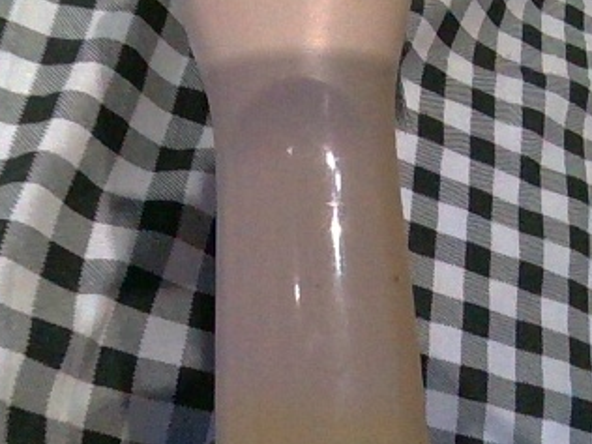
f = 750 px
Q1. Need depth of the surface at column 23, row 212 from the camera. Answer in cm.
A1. I'd estimate 16.1 centimeters.

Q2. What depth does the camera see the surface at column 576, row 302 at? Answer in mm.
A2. Its depth is about 245 millimeters.

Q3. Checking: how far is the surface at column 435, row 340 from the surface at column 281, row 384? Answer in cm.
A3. Straight line: 14.3 centimeters.

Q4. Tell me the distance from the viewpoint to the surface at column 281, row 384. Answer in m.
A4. I'd estimate 0.077 meters.

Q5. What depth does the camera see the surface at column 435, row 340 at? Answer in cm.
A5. Maybe 21.3 centimeters.

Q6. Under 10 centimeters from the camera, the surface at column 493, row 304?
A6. Nope

